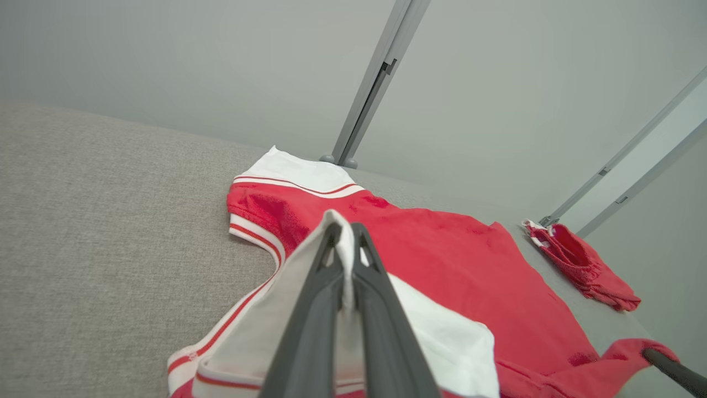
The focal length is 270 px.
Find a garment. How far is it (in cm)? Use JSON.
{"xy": [455, 257], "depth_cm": 30.7}
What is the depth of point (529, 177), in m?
0.936
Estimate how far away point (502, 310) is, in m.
0.268
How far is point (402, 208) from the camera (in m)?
0.337
